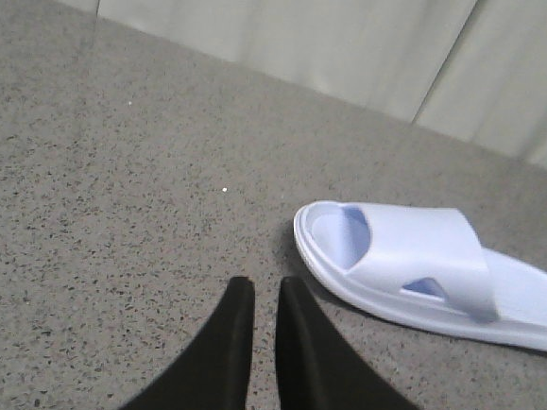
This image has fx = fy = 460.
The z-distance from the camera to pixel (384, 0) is 0.558 m.
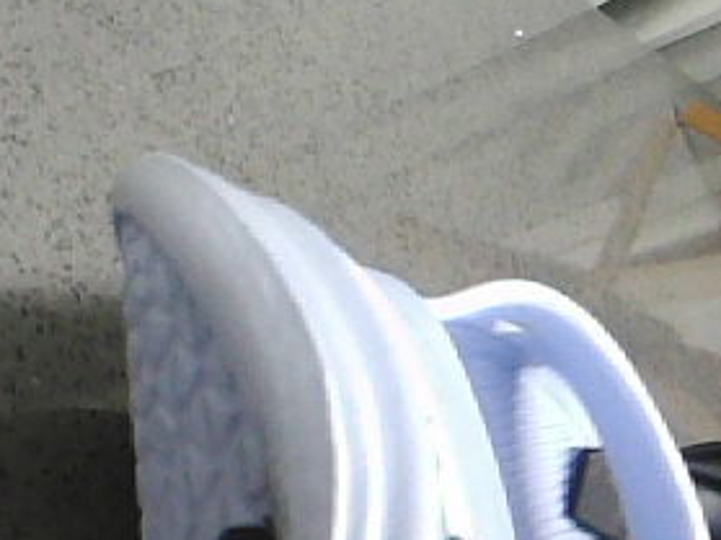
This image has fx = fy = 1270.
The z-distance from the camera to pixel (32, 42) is 0.334 m.
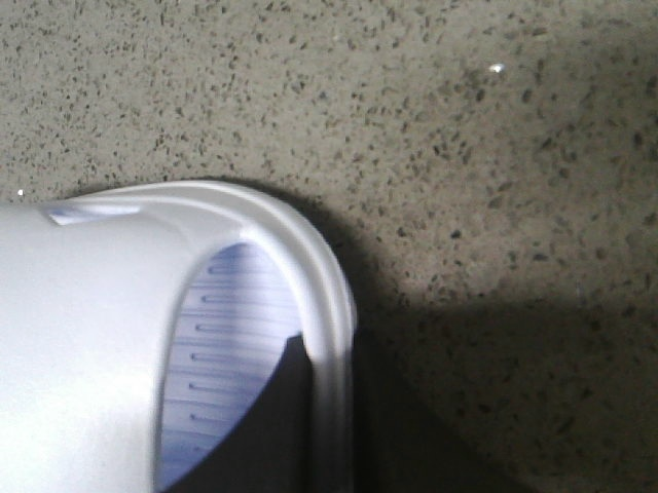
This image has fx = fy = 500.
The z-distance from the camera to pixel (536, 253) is 0.114 m.
